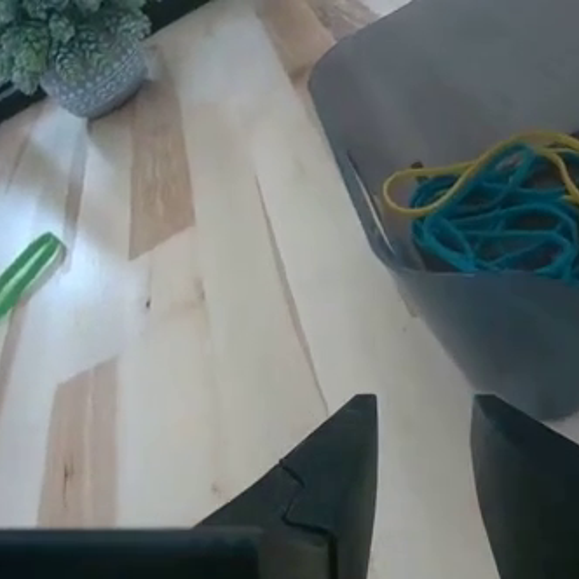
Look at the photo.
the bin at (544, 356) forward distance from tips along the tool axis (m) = 0.038
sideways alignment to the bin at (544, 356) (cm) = right: 3.4
